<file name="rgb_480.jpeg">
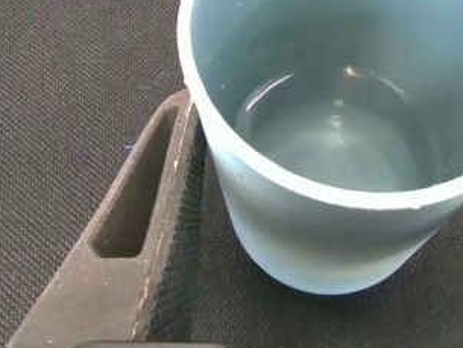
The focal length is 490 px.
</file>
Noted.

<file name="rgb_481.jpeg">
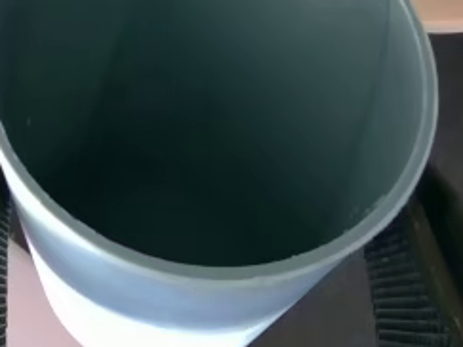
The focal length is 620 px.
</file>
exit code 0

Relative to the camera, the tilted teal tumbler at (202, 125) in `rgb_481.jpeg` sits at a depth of 15.4 centimeters.
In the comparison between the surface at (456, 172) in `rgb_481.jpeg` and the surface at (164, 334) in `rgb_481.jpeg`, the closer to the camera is the surface at (164, 334) in `rgb_481.jpeg`.
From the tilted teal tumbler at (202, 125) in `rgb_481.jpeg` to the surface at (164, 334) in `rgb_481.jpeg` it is 6.5 centimeters.
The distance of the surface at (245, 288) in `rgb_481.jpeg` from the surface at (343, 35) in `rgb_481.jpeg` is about 5.6 centimeters.
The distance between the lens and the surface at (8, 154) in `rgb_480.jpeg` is 19.8 centimeters.
